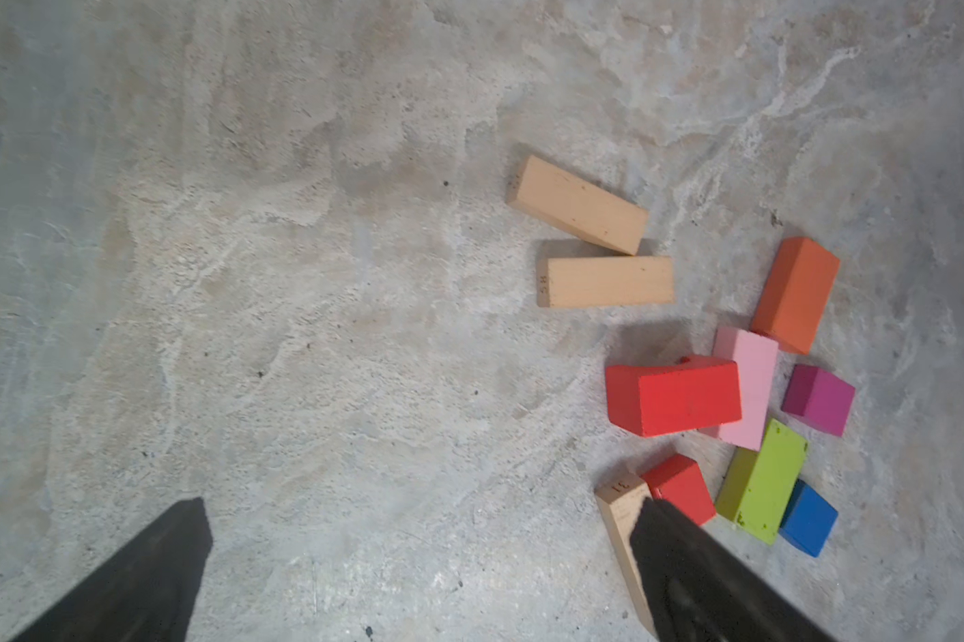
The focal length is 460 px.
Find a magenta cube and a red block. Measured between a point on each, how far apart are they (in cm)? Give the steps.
Magenta cube: pixel (820, 394), depth ≈ 26.9 cm
Red block: pixel (683, 397), depth ≈ 23.4 cm
Difference in the image plane ≈ 10.0 cm
Depth difference = 26.9 - 23.4 = 3.5 cm
Straight-line distance = √(difference in the image plane² + depth difference²) = √(10.0² + 3.5²) = 10.6 cm
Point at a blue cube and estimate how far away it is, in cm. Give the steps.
Pixel: (810, 516)
Edges: (794, 545), (819, 494)
Size in the image = √((819 - 794)² + (545 - 494)²) = 57 px
Real size ≈ 3.1 cm
Distance from the camera = focal length × real size / size in the image = 460 × 3.1 / 57 = 25.0 cm
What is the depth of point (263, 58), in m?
0.23
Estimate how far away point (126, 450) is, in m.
0.21
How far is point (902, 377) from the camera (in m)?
0.30
